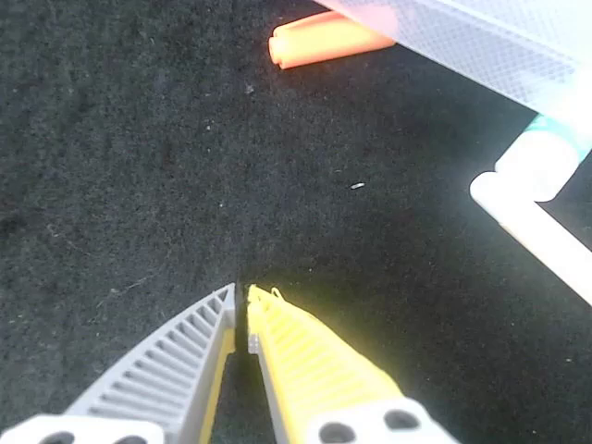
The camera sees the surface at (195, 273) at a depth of 140 mm.
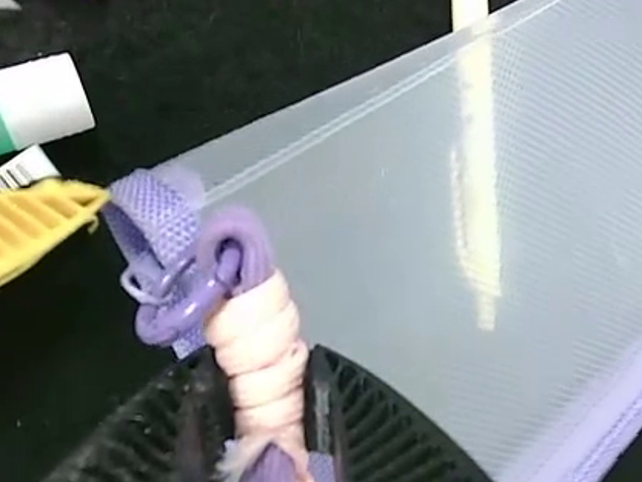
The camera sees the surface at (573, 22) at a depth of 244 mm.
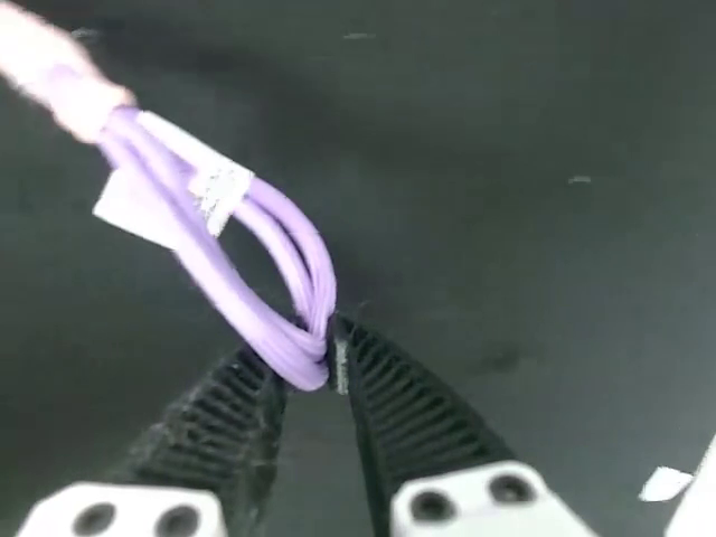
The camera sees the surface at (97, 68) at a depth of 158 mm.
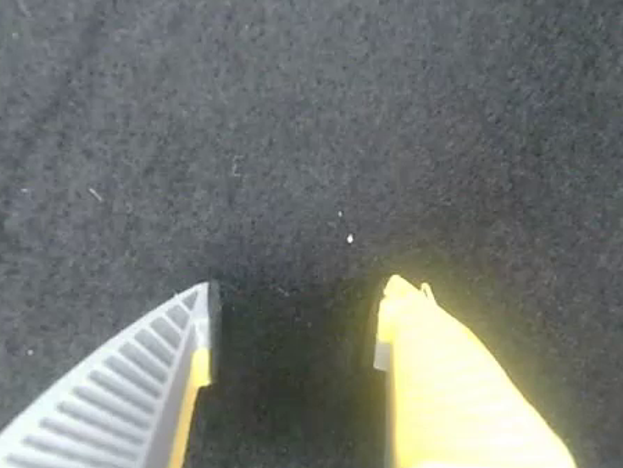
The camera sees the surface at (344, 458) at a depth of 149 mm.
